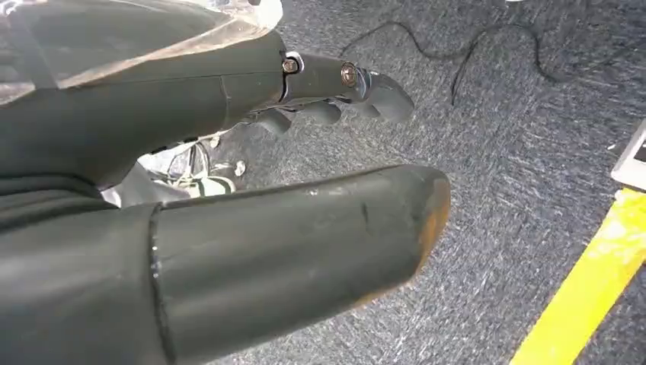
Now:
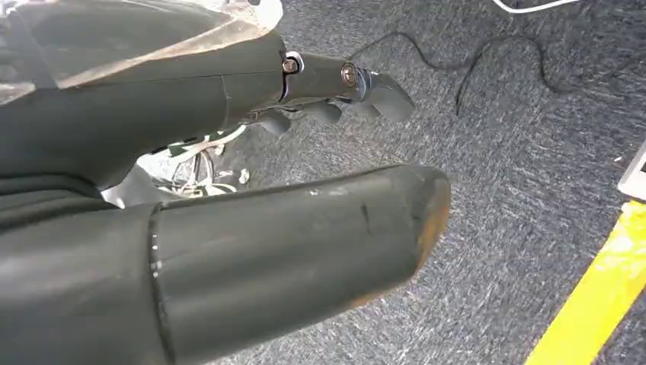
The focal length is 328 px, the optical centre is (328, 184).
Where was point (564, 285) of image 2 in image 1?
[557, 272]
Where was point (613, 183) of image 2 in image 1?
[607, 171]
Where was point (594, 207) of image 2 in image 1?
[588, 195]
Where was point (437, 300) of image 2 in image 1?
[433, 289]
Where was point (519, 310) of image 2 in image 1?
[514, 297]
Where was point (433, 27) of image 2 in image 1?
[428, 16]
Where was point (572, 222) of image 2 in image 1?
[566, 210]
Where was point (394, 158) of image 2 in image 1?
[390, 149]
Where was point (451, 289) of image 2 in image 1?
[447, 278]
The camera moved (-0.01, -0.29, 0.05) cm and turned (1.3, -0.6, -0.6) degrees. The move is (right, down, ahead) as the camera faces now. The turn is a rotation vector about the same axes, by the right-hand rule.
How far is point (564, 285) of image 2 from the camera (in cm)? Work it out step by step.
In image 1: (557, 272)
Lens distortion: small
With the camera's turn undone = (557, 272) rotated by (-1.3, 0.6, 0.6) degrees = (563, 283)
Parallax in y = 283 - 285 = -2 px, too small to triangulate
Depth ≈ 52.3 cm
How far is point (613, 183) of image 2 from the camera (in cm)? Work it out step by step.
In image 1: (607, 171)
Lens distortion: small
With the camera's turn undone = (607, 171) rotated by (-1.3, 0.6, 0.6) degrees = (613, 181)
Parallax in y = 181 - 183 = -2 px, too small to triangulate
Depth ≈ 51.4 cm
